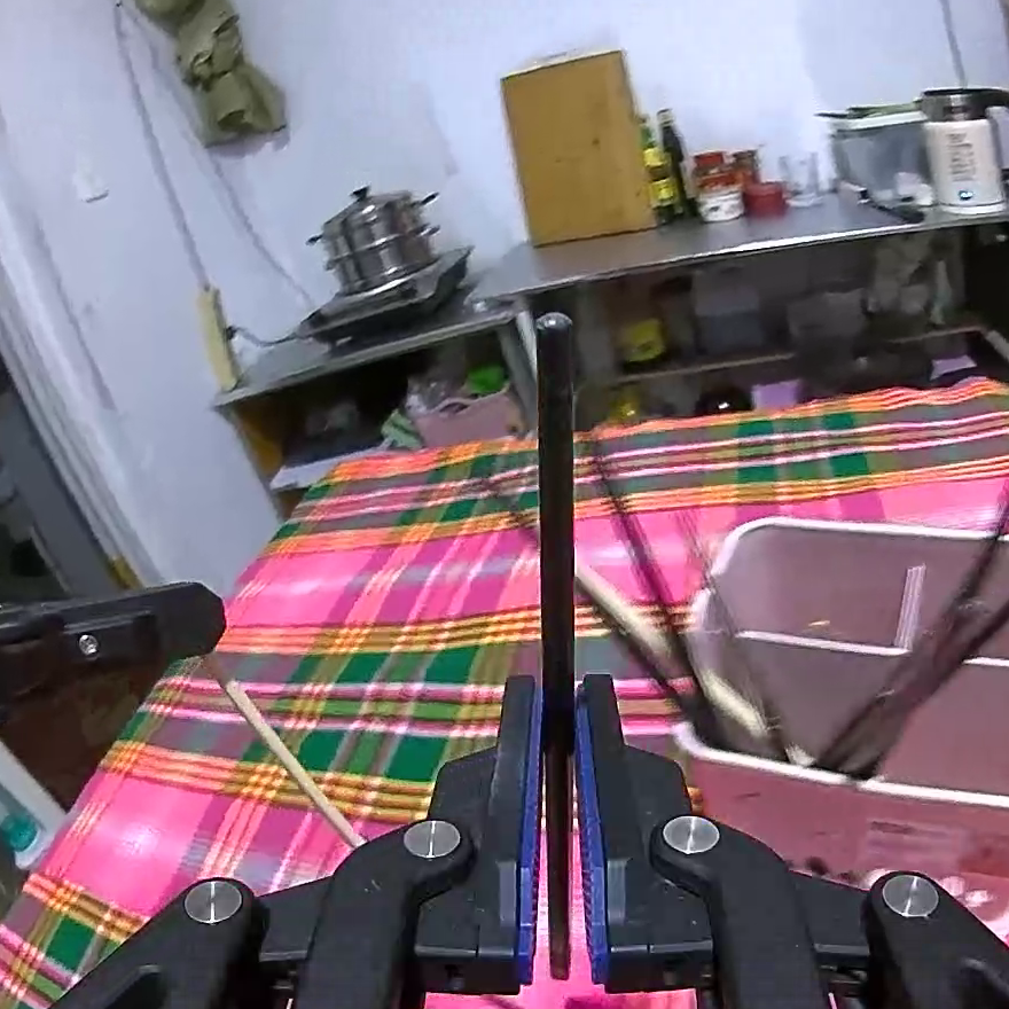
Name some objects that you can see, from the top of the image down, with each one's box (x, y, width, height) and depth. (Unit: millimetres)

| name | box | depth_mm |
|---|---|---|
| clear plastic container | [831, 108, 99, 96] | 1202 |
| stainless steel pot | [308, 187, 129, 107] | 1393 |
| metal kitchen table | [214, 289, 319, 222] | 1586 |

